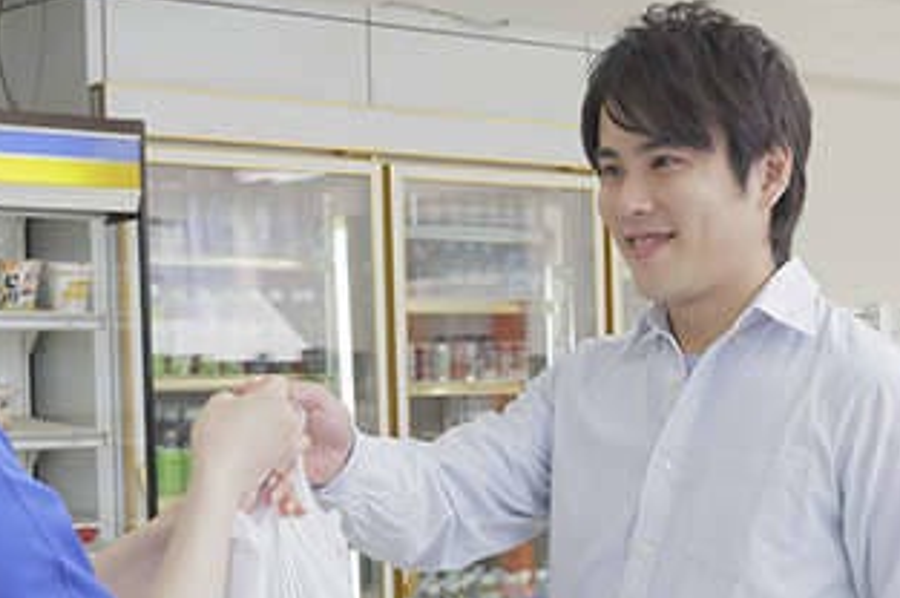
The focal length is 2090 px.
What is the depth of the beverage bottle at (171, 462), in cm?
553.1
